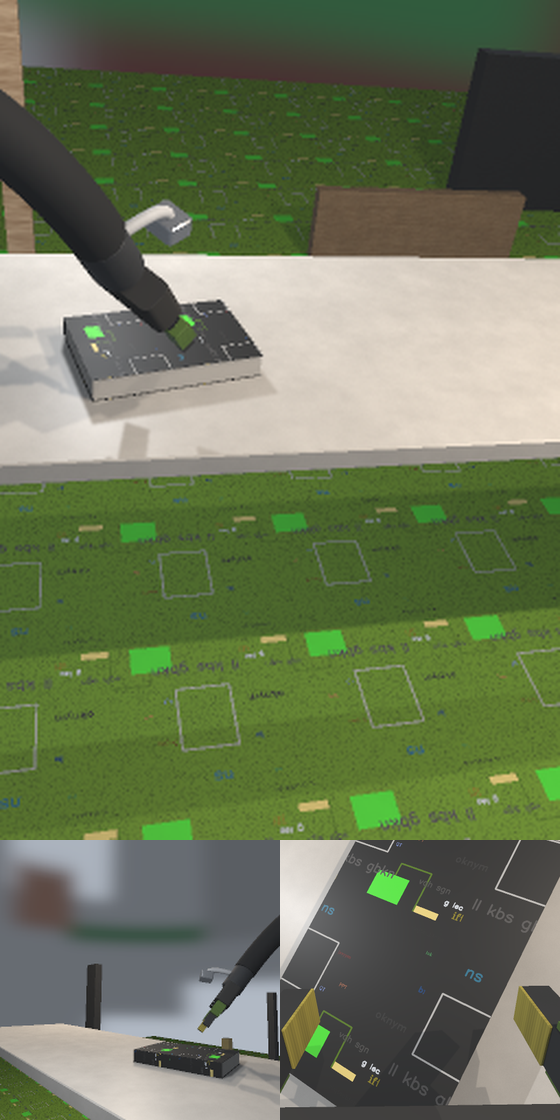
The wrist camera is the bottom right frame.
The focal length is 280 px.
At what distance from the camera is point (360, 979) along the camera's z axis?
0.649 ft

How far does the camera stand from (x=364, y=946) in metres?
0.202

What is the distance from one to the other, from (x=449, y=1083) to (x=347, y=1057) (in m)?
0.070

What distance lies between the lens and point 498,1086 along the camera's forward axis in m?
0.194

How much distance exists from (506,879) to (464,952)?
57 mm

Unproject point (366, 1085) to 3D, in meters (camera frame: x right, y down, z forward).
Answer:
(-0.036, 0.070, 0.183)

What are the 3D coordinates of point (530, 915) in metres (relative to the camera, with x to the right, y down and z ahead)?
(0.071, -0.042, 0.180)

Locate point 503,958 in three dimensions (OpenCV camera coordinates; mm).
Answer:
(54, -14, 178)

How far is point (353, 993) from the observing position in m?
0.197

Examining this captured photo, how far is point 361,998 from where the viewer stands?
0.639 ft

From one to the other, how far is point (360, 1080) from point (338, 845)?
213mm

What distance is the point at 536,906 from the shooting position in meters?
0.180

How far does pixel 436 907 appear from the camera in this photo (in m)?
0.195

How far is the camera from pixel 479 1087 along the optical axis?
197 millimetres

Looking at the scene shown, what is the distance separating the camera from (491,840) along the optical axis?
7.69 inches

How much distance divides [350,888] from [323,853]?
8.3cm
